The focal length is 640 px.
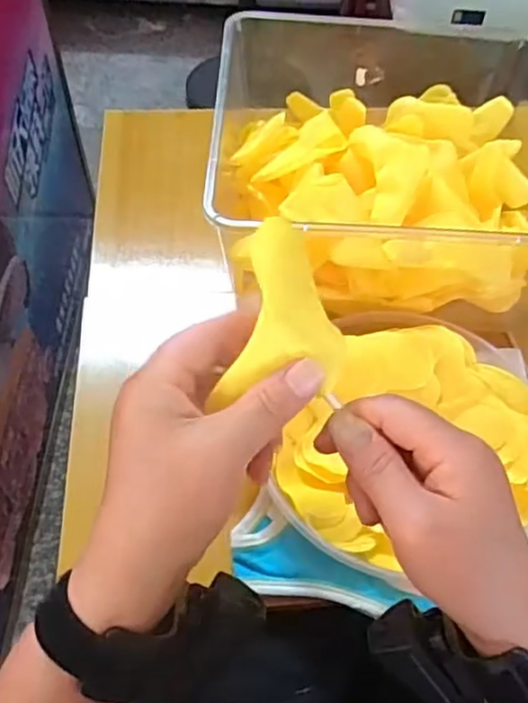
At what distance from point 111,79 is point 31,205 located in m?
0.777

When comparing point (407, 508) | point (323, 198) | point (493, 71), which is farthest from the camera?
point (493, 71)

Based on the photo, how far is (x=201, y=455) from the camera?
27.4cm

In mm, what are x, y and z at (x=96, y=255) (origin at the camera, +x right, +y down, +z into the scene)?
(-161, -92, 635)

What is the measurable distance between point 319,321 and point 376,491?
0.275ft

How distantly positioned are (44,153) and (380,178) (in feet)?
2.012

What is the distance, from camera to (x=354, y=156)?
0.564 m

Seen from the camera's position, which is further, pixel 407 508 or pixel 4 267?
pixel 4 267

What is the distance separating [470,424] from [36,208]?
2.340 feet

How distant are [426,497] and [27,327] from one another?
753mm

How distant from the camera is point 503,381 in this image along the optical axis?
496 millimetres

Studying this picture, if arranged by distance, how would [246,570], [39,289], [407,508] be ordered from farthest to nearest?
[39,289], [246,570], [407,508]

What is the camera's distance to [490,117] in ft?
2.069

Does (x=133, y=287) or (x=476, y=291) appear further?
(x=133, y=287)

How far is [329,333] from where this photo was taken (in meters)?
0.305

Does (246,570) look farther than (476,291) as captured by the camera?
No

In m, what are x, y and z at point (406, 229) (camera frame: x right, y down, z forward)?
(0.116, -0.099, 0.525)

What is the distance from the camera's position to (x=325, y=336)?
30.3cm

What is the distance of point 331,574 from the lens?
1.489ft

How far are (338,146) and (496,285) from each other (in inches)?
6.98

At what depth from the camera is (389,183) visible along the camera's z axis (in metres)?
0.540

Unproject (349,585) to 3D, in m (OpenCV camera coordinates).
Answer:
(0.061, 0.167, 0.447)

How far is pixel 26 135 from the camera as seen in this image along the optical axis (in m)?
0.908
